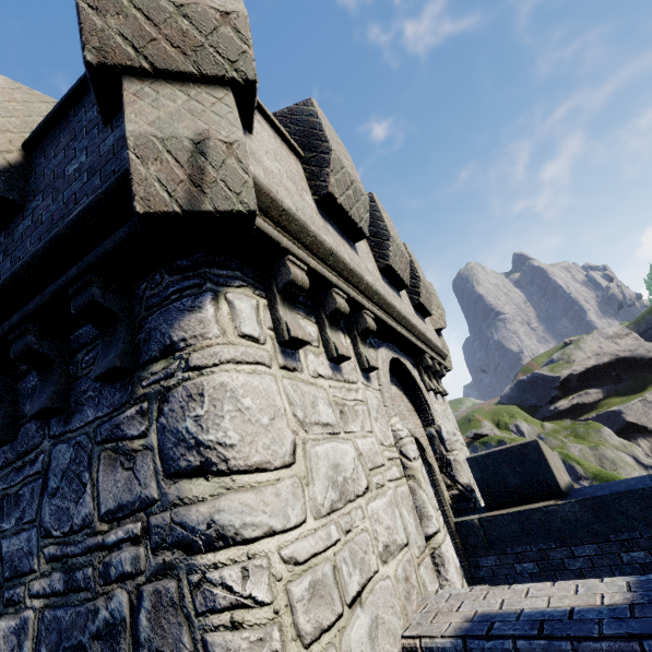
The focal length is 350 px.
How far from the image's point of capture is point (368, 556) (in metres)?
3.08

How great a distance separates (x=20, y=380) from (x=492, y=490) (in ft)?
24.2

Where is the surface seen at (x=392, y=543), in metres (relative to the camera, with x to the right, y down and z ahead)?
(0.68, 2.24, 3.59)

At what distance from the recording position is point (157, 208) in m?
2.55

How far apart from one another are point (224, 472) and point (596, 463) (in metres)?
63.9

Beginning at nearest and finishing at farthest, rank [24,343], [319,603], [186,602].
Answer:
[186,602], [319,603], [24,343]

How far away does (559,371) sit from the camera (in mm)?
63898

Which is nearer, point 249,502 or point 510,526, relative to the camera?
point 249,502

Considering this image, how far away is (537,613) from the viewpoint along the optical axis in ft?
8.88

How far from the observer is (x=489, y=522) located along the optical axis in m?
6.15

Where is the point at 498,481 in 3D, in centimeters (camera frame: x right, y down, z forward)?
(315, 284, 641)

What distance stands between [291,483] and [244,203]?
85.9 inches

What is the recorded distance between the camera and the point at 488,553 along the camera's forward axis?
6092 millimetres

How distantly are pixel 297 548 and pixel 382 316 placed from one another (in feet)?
13.1

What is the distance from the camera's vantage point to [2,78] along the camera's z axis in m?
4.09

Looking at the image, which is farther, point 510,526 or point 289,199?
point 510,526

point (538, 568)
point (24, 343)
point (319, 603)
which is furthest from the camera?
point (538, 568)

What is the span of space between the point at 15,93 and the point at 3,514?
4.71 m

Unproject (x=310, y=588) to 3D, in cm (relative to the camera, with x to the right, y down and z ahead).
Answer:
(-10, 173, 230)

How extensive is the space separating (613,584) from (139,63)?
5670mm

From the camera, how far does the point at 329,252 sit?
4.30 meters

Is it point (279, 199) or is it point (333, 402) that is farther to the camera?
point (333, 402)

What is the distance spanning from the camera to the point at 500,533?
602 cm
